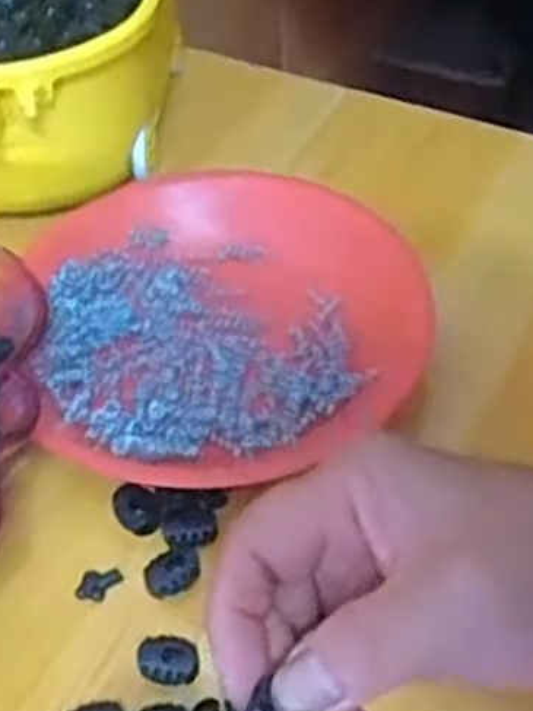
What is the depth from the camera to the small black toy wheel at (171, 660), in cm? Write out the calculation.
Edges: (136, 660), (200, 660)
Physical size across the view ≈ 2.3 cm
Size in the image = 200 - 136 = 64 px
Focal length ≈ 1060 px
Distance = focal length × physical size / size in the image = 1060 × 2.3 / 64 = 38.1 cm
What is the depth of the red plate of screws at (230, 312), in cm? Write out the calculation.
Edges: (37, 346), (433, 346)
Physical size across the view ≈ 18.3 cm
Size in the image = 433 - 37 = 396 px
Distance = focal length × physical size / size in the image = 1060 × 18.3 / 396 = 49.0 cm
